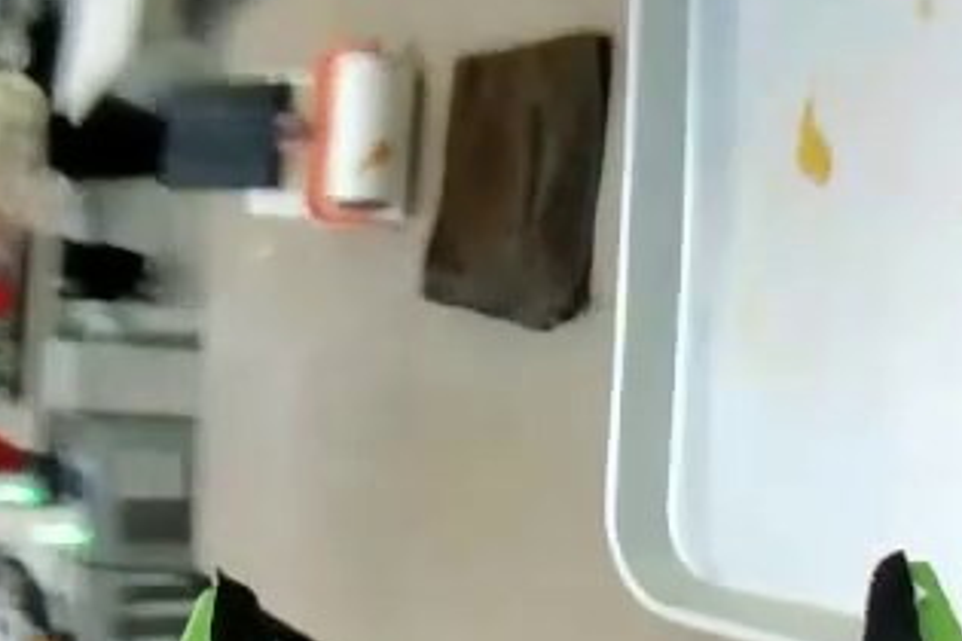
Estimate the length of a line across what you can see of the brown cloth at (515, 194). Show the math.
Actual size ≈ 15.7 cm
Endpoints: (502, 318), (531, 48)
Size in the image = √((531 − 502)² + (318 − 48)²) = 272 px
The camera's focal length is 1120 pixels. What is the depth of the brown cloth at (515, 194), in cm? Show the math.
Depth = focal length × actual size / size in the image = 1120 × 15.7 / 272 = 64.6 cm
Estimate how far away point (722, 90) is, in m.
0.508
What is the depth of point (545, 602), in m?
0.595
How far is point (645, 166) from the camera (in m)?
0.519
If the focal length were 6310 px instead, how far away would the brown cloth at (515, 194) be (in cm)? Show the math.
Depth = focal length × actual size / size in the image = 6310 × 15.7 / 272 = 364.2 cm
